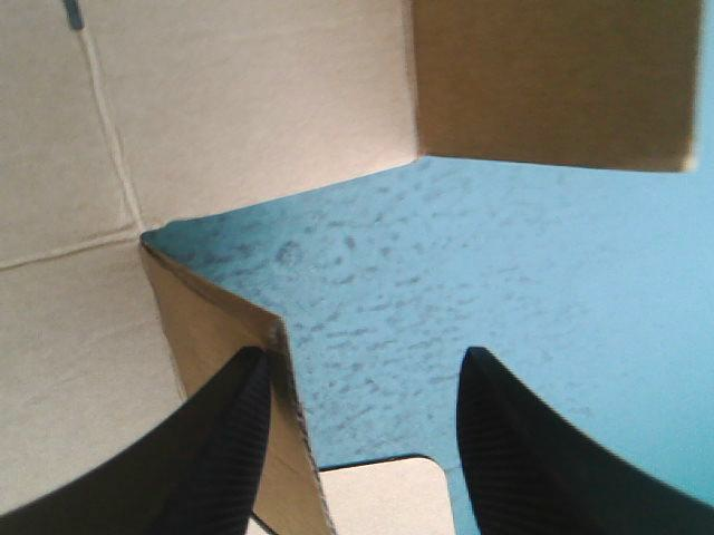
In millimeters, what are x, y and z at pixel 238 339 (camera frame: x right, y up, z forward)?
(-28, -23, 130)

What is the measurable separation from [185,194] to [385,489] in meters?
0.156

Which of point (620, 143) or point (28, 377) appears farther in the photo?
point (28, 377)

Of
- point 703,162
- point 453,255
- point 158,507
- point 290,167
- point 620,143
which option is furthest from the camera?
point 703,162

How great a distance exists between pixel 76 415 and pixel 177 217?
0.075m

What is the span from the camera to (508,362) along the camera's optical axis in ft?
0.828

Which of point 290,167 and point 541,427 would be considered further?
point 290,167

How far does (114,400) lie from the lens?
189 mm

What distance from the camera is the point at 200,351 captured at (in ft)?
0.527

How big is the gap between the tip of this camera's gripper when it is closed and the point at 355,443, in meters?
0.119

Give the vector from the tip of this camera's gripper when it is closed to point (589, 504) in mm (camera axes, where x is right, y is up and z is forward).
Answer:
(26, 1, -57)

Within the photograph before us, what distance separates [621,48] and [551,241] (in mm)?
125

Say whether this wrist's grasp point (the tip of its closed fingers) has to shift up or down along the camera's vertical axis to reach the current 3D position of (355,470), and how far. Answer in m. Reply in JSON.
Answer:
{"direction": "down", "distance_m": 0.065}

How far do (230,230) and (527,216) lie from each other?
126mm

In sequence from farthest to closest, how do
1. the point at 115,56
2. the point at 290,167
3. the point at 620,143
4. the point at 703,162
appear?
the point at 703,162, the point at 290,167, the point at 115,56, the point at 620,143

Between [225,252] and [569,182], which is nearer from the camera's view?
[225,252]

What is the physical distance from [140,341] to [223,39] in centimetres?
10.3

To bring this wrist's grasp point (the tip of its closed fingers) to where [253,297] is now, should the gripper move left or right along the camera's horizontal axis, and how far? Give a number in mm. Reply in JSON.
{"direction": "left", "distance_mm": 38}

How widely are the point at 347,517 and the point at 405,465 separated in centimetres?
3.3

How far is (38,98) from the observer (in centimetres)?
15.5

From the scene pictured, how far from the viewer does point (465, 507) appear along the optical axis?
0.867 feet

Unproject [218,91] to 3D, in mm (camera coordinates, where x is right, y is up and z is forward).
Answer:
(-43, 47, 173)

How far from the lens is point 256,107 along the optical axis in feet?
0.587

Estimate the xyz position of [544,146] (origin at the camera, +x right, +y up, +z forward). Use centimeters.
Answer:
(5.4, 2.7, 15.8)

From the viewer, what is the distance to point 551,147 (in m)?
0.156

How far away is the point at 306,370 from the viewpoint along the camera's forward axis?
0.212 m

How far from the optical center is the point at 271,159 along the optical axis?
0.185 m
